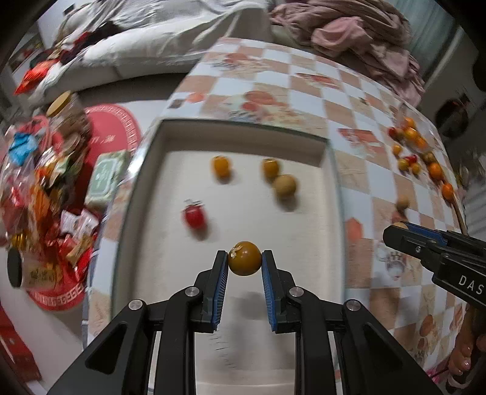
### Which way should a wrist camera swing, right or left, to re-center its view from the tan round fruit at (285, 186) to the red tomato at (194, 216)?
left

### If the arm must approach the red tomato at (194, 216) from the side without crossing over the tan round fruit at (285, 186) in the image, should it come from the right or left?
left

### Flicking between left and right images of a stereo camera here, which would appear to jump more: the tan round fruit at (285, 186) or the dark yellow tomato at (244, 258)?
the dark yellow tomato

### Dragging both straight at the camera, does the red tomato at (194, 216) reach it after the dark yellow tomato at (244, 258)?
yes

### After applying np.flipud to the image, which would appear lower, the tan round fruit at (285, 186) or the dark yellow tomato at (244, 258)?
the tan round fruit

